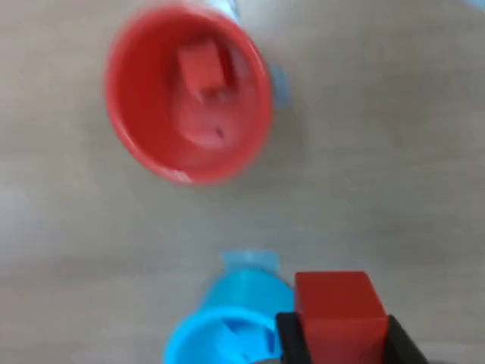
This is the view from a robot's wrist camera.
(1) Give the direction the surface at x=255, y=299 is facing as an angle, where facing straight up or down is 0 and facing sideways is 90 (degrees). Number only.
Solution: 81
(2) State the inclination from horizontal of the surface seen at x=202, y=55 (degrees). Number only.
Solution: 3
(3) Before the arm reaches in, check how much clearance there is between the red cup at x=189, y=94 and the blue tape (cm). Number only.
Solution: 8
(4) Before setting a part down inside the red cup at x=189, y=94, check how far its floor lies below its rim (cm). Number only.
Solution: 7
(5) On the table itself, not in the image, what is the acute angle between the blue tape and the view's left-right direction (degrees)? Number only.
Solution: 0
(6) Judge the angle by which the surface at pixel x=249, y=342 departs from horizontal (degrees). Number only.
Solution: 3
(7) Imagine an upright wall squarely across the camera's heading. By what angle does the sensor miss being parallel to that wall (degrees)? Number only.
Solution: 71
